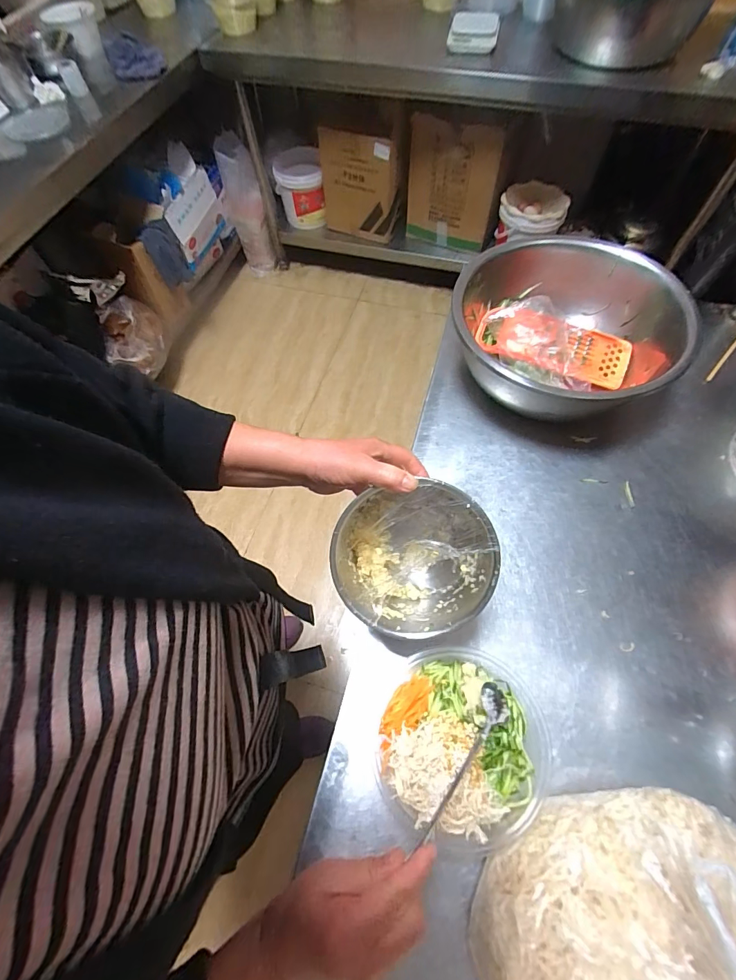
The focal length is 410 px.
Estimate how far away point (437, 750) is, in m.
0.370
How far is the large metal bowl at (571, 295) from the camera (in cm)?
63.2
